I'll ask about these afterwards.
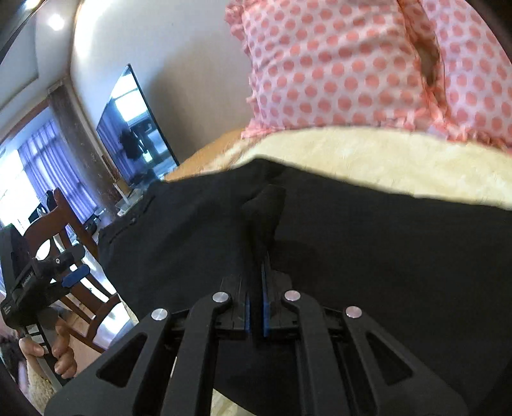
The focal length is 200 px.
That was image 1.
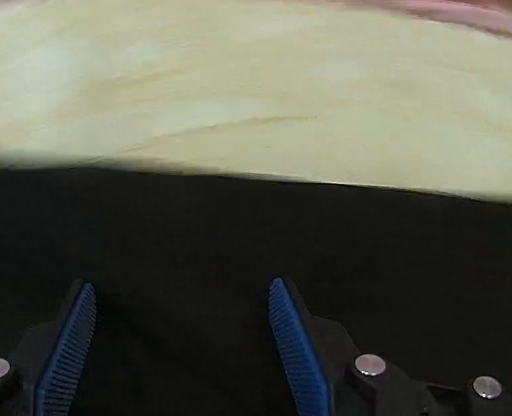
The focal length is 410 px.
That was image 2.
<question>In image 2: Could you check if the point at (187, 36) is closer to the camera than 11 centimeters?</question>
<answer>no</answer>
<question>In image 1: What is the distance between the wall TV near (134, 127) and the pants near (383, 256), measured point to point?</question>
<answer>approx. 110.7 centimeters</answer>
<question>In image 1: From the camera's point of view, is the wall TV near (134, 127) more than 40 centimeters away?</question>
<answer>yes</answer>
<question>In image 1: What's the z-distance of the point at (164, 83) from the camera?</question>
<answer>approx. 73.3 centimeters</answer>
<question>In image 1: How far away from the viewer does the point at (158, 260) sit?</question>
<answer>approx. 21.6 centimeters</answer>
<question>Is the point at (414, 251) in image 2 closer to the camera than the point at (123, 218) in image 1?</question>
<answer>yes</answer>
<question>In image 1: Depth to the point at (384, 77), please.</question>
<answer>approx. 24.3 centimeters</answer>
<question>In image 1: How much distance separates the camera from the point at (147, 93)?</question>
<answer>approx. 84.1 centimeters</answer>
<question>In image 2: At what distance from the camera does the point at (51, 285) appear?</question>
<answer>approx. 12.1 centimeters</answer>
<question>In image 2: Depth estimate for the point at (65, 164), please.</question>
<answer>approx. 15.3 centimeters</answer>
